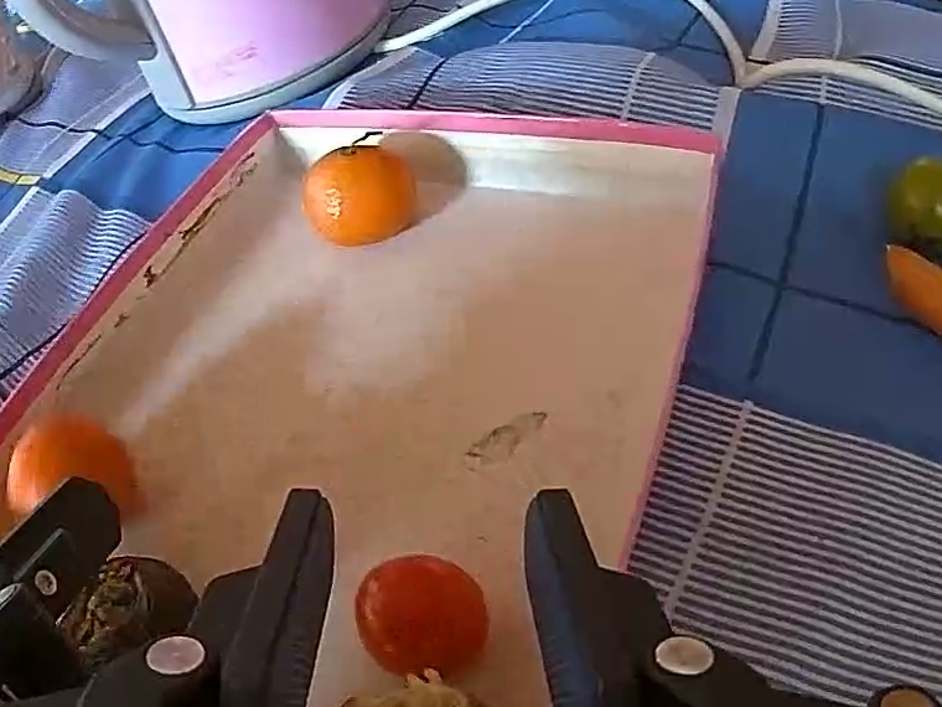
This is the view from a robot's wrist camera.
A gripper closing on the small orange at 357,194 needs an opening of about 4.1 cm.
The small orange at 357,194 lies at roughly 26.6 cm from the camera.
Of the two, the red tomato at 419,608 and the green fruit at 928,205, the one nearest the camera is the red tomato.
